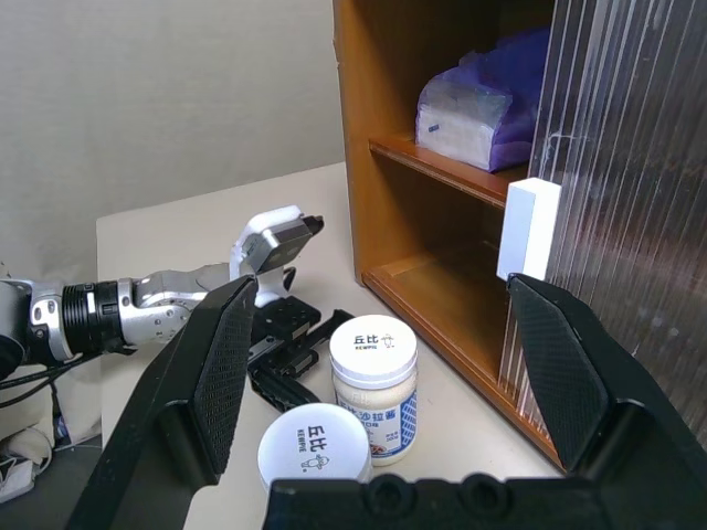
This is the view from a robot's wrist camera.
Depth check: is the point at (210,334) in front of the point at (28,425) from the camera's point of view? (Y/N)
Y.
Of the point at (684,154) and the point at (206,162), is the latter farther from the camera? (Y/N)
Y.
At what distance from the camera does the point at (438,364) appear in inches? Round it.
13 inches.
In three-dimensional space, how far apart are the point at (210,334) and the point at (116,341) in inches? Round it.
12 inches.
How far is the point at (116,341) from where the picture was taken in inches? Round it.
13 inches.
